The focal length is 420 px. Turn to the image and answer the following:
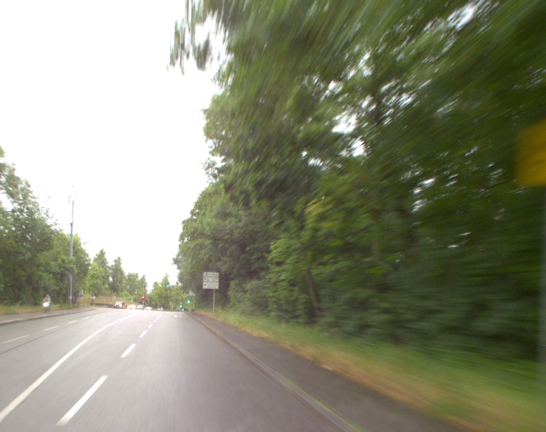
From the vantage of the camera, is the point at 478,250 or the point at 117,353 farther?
the point at 117,353

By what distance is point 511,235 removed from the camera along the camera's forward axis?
23.8 feet

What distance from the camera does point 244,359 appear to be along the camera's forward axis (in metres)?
10.2

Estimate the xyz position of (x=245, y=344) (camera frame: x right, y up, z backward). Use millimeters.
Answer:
(-876, -3848, -12691)

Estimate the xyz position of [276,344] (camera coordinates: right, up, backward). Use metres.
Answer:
(0.05, -3.80, -12.63)

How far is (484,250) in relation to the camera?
8221 mm

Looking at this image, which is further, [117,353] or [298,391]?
[117,353]

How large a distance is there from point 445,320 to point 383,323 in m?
2.18

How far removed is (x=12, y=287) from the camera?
3602cm

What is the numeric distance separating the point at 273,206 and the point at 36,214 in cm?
3311

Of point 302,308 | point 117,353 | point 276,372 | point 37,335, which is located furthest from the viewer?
point 302,308

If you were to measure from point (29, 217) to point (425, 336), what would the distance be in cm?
3853

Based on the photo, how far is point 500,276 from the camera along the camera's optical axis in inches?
310

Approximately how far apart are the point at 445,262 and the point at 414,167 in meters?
2.83

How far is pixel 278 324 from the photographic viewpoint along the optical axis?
16690 mm

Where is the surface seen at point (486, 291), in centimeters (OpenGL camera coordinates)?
(325, -124, -752)

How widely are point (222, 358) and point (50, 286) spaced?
46.3 metres

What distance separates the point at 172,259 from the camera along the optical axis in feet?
144

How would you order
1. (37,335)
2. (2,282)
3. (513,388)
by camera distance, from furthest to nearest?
(2,282)
(37,335)
(513,388)

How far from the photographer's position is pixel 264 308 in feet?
78.1

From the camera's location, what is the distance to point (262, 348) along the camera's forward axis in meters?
11.6

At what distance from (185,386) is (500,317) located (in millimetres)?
4924

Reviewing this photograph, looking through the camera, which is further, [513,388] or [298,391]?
[298,391]
